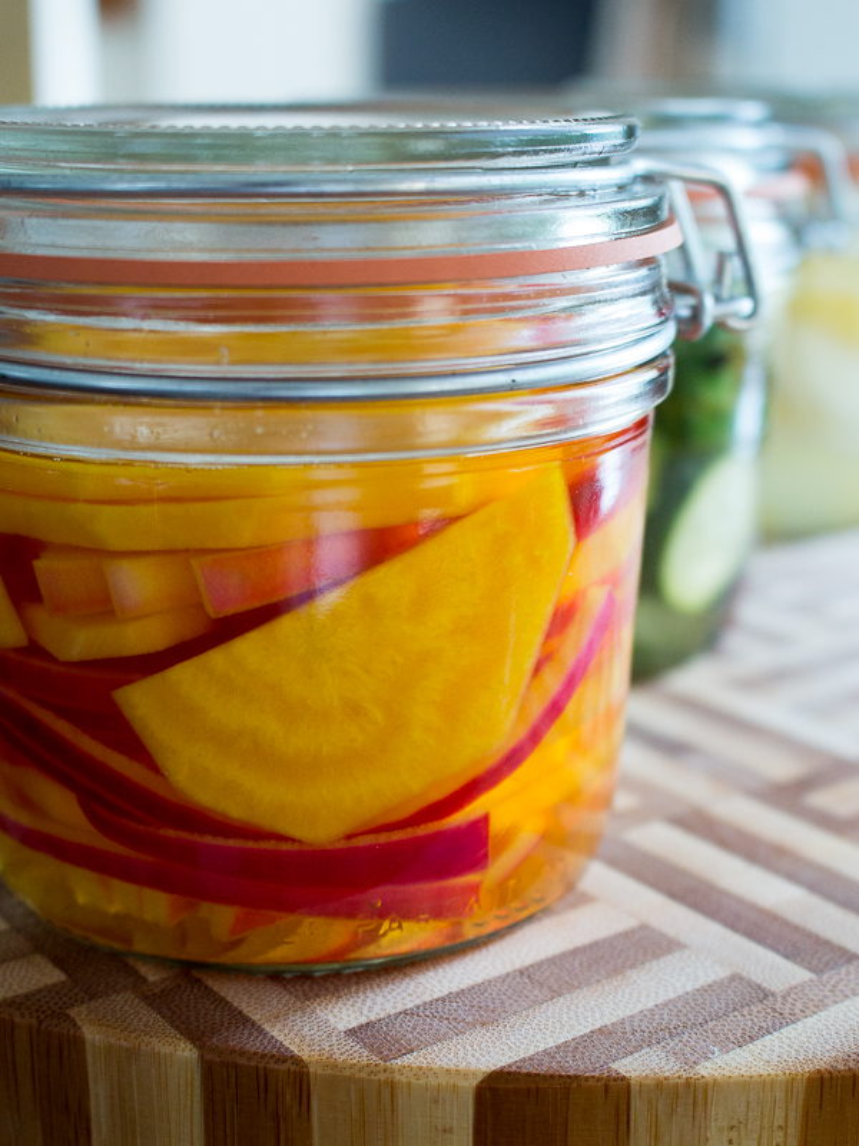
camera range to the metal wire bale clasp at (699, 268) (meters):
0.308
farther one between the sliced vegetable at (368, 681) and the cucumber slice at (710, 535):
cucumber slice
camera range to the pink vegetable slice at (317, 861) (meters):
0.271
